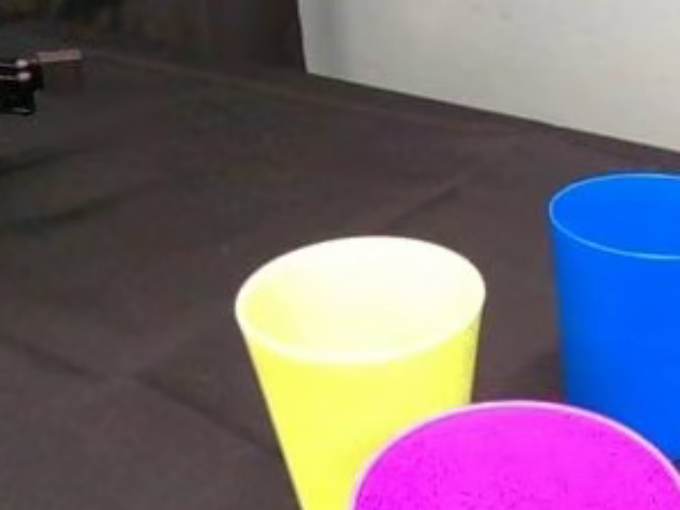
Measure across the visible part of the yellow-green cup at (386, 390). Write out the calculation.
Physical size ≈ 5.6 cm
Edges: (272, 429), (474, 362)
Apparent size = √((474 - 272)² + (429 - 362)²) = 213 px
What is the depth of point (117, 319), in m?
0.384
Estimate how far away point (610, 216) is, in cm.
30.4
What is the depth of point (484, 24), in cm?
89.5
